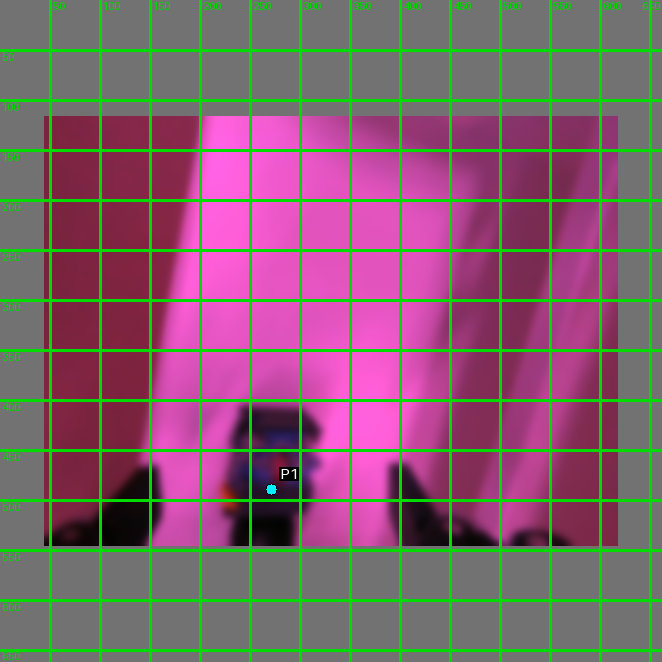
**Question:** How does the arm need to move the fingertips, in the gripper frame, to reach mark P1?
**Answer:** Head 0.2 cm to the left, 1.2 cm down and 0.6 cm forward.

